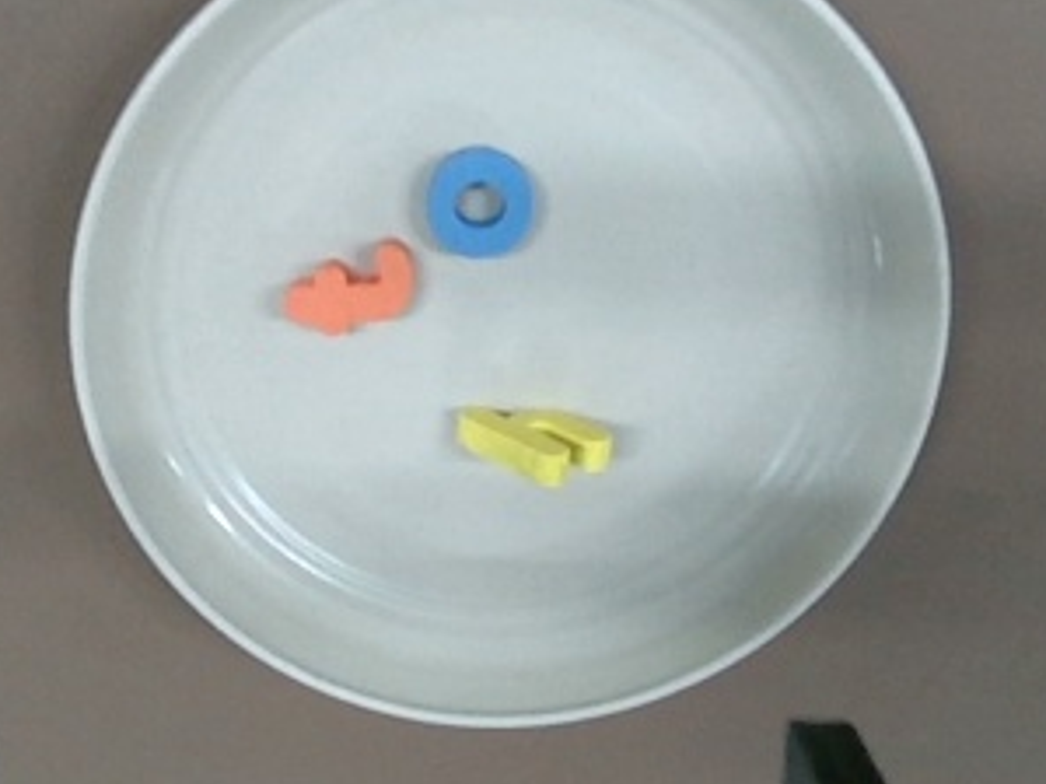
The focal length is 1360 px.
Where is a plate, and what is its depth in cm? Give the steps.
Position in the image: (687, 78)
Edge pixels: (68, 306), (949, 306)
Span in the image = 949 - 68 = 881 px
True span: about 19.8 cm
Distance = focal length * true span / span in the image = 1360 * 19.8 / 881 = 30.6 cm
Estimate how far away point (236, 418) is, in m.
0.325
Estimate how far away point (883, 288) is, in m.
0.316
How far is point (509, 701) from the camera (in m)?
0.337
